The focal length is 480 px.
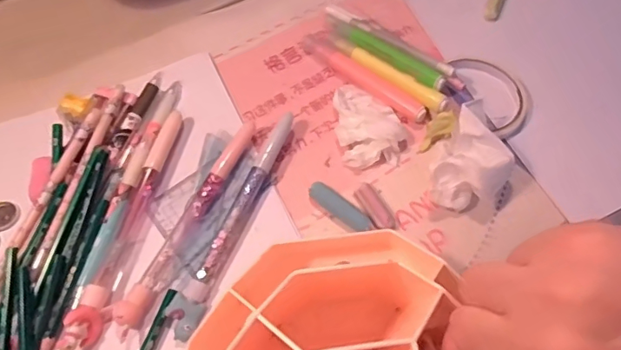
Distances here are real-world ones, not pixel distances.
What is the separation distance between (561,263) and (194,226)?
11.34 inches

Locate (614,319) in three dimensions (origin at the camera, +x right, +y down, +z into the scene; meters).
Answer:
(0.087, 0.041, 0.132)

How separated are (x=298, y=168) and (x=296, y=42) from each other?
135 millimetres

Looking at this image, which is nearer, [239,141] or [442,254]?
[442,254]

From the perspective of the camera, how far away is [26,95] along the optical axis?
0.44 meters

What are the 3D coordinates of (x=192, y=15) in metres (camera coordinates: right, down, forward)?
(-0.116, -0.159, 0.489)

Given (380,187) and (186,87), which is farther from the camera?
(186,87)

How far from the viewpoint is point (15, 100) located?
1.426 ft

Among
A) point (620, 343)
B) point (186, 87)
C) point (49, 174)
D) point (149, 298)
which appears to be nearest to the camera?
point (620, 343)

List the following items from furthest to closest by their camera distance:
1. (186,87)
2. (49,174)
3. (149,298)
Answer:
(186,87) → (49,174) → (149,298)

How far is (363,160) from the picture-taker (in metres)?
0.39

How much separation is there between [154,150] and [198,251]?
0.292 feet

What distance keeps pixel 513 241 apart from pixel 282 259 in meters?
0.18

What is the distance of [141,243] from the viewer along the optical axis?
1.238ft

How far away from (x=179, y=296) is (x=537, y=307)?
0.856 ft

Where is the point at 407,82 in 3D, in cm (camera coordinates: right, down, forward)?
(8.5, -8.0, 40.9)

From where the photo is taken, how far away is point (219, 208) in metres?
0.39

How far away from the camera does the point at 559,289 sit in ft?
0.46

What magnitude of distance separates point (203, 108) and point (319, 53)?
0.11m

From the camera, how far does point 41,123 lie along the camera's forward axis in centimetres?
41.2

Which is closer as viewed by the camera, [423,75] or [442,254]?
[442,254]

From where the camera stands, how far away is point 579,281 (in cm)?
13.7

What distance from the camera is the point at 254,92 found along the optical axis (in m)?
0.44
